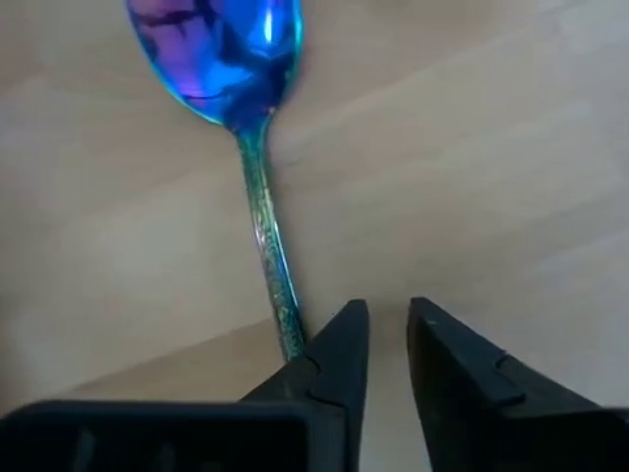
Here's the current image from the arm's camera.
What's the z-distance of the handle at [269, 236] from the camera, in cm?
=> Approx. 11.5 cm.
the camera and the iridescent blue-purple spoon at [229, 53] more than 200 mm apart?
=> No.
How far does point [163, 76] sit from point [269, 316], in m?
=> Approx. 0.071 m.
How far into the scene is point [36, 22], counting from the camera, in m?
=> Approx. 0.140 m.
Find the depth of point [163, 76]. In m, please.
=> Approx. 0.116 m.
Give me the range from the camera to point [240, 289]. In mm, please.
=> Approx. 121 mm.
